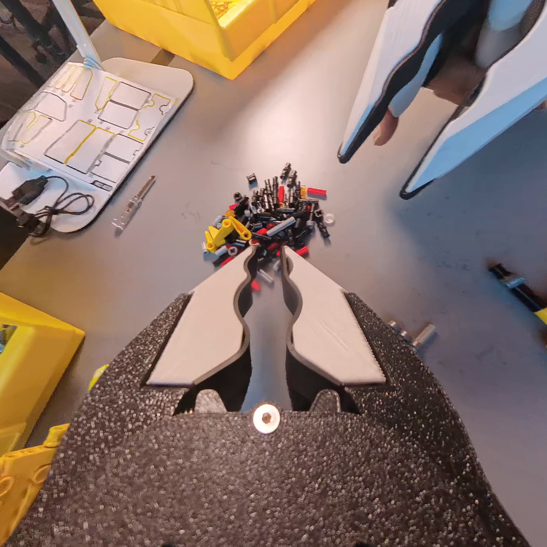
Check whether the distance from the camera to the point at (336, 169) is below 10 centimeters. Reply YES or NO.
NO

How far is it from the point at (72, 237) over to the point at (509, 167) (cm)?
37.8

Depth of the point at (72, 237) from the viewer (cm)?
22.5

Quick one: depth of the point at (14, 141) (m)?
0.247

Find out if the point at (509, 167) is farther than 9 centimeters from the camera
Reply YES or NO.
YES

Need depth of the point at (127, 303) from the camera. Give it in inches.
7.6

